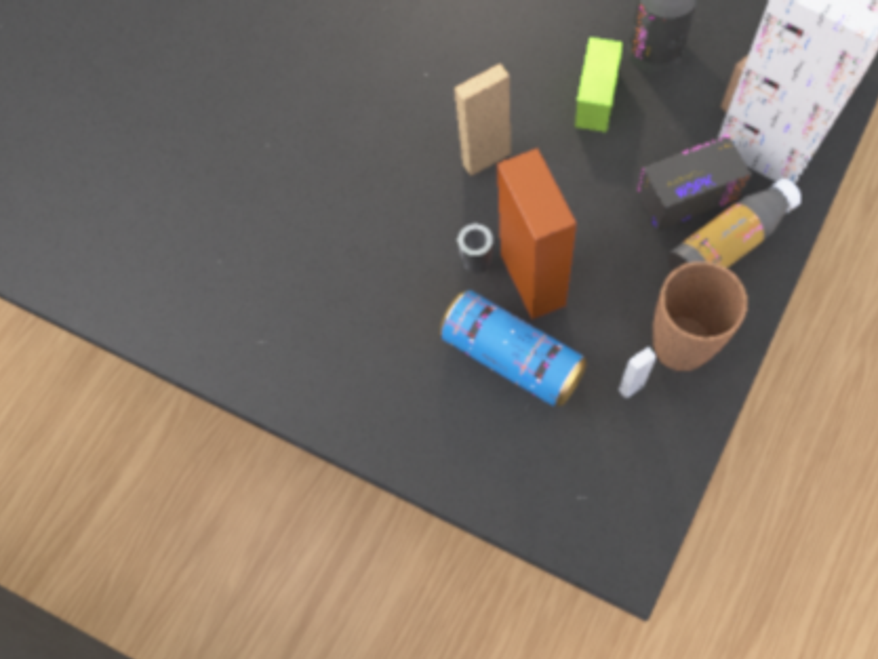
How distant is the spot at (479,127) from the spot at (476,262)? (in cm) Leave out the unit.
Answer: 12.8
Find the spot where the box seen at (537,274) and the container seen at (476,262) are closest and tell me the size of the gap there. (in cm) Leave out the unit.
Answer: 0.8
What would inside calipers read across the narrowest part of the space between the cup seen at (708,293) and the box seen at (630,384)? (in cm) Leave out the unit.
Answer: 2.0
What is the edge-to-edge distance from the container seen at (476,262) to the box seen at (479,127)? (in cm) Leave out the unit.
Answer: 8.0
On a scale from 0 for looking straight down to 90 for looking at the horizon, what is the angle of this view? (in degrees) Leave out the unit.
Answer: 23
